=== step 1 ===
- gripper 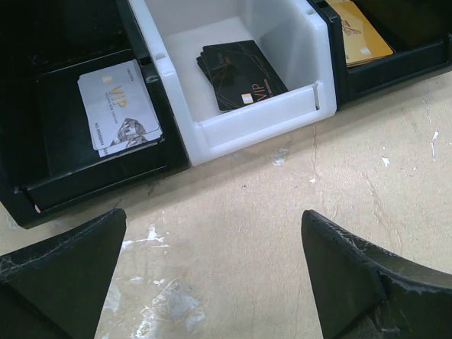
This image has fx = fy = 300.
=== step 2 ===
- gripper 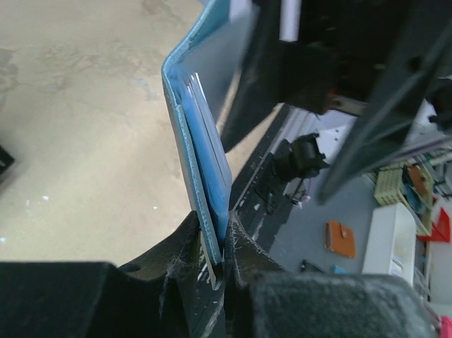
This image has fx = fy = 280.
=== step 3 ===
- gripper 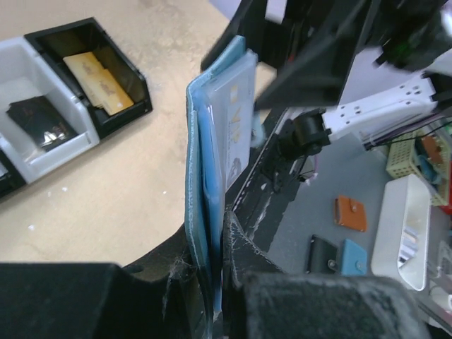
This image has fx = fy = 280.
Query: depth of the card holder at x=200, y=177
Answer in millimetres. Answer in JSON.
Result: {"estimate_mm": 98}
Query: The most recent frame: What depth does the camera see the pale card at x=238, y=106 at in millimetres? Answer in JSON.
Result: {"estimate_mm": 174}
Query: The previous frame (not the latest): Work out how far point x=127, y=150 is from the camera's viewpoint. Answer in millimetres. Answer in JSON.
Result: {"estimate_mm": 490}
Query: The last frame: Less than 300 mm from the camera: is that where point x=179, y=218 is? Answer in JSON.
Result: {"estimate": false}
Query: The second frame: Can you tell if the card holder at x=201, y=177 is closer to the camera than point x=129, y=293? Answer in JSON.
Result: {"estimate": false}
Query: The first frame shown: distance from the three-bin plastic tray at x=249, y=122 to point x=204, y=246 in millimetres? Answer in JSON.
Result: {"estimate_mm": 95}
